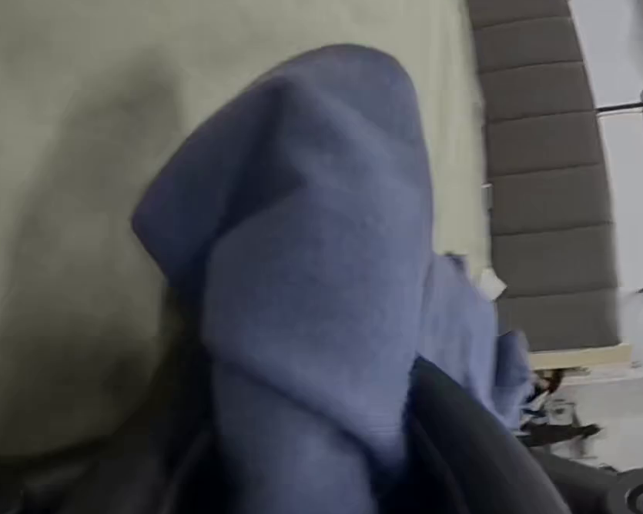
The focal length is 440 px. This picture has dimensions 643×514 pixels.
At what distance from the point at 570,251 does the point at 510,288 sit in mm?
184

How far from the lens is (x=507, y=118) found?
3.612 feet

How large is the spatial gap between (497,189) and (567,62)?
0.434 m

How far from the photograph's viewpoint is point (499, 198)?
1101 millimetres

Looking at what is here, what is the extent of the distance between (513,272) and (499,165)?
0.952 feet

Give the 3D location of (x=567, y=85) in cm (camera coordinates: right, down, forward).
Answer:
(69.9, -44.4, 103.0)

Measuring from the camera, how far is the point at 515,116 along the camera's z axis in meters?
1.091

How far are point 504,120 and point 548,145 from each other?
0.470 ft

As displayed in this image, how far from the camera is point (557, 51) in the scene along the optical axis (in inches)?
41.07

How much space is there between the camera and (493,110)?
43.97 inches

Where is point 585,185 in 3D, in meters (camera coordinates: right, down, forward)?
(0.693, -0.153, 1.007)

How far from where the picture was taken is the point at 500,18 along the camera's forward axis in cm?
111.7

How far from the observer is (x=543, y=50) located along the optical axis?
1.061 meters

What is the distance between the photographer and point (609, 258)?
0.974 m

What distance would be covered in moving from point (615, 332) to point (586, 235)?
263 mm

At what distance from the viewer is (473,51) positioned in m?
1.134

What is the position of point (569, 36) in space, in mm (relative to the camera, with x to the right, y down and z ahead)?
(740, -602, 1028)
